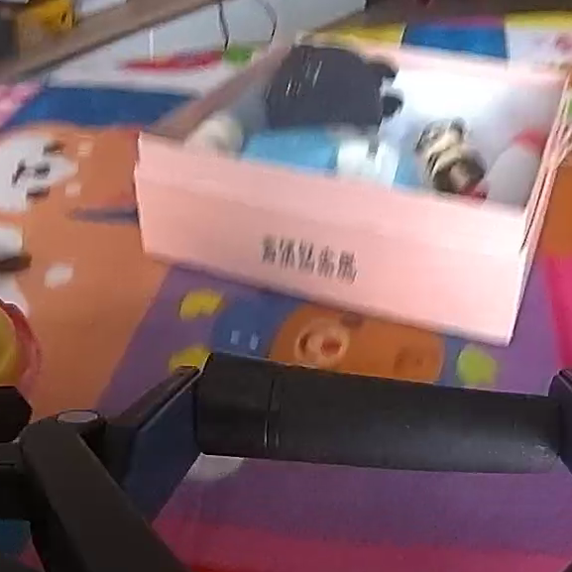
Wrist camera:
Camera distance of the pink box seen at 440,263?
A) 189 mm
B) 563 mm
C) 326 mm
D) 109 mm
C
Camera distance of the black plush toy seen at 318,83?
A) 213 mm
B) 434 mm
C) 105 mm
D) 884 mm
B
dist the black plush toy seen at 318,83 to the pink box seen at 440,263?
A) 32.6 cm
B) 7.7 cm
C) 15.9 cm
C
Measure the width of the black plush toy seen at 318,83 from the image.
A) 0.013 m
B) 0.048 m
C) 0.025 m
B
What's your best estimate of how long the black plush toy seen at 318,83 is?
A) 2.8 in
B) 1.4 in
A
